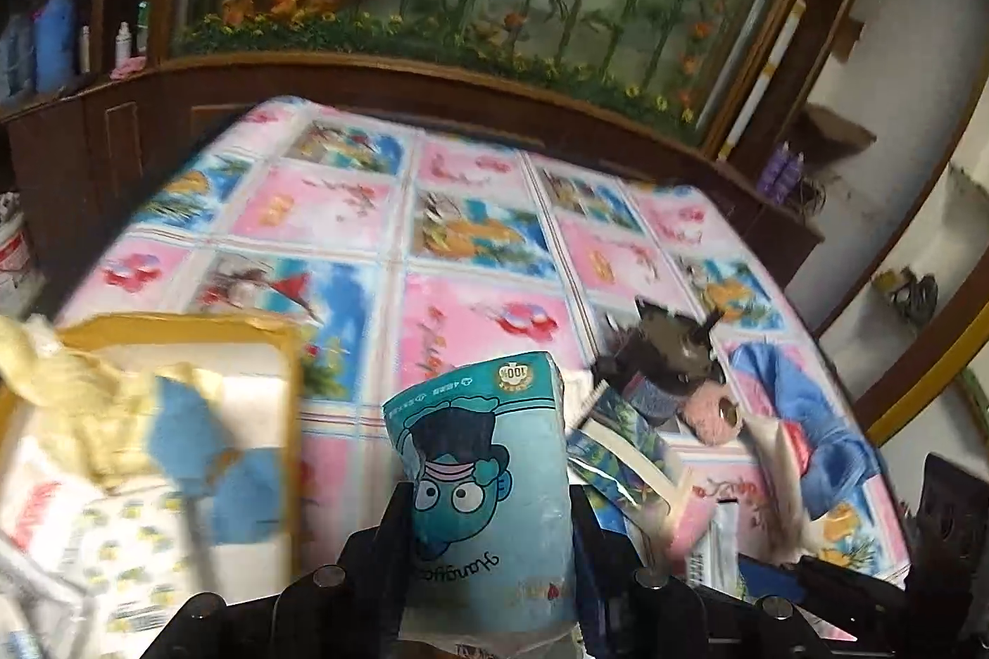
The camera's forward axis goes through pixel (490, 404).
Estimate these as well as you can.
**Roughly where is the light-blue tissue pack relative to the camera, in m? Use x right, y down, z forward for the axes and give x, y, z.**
(-0.003, 0.010, 0.112)

